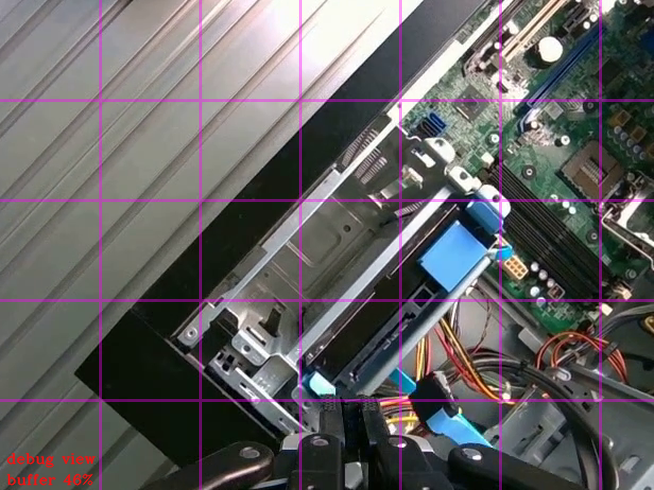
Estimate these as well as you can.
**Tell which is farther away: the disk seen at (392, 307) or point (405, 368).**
Point (405, 368)

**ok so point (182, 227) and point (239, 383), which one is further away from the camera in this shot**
Point (182, 227)

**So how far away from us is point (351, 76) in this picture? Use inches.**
About 6.7 in

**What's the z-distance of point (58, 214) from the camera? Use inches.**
About 13.0 in

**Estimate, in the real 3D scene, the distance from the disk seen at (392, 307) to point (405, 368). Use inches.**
About 6.4 in

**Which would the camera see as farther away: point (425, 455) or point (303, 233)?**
Point (303, 233)

